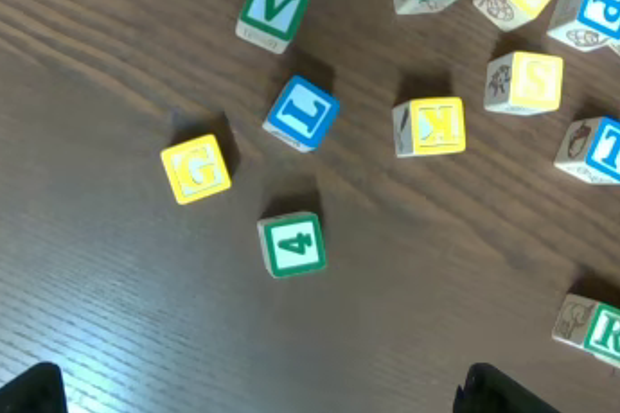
how wide the blue cube at (302, 112) is? Tell me briefly.

The blue cube at (302, 112): about 32 mm.

Tell me the width of the yellow cube at (194, 171) in the real world. Tell me briefly.

Maybe 30 mm.

Can I get the width of the green cube at (292, 241)? Tell me briefly.

Maybe 32 mm.

The blue cube at (302, 112) to the yellow cube at (194, 171), how far? Tell me briefly.

Estimated: 66 mm.

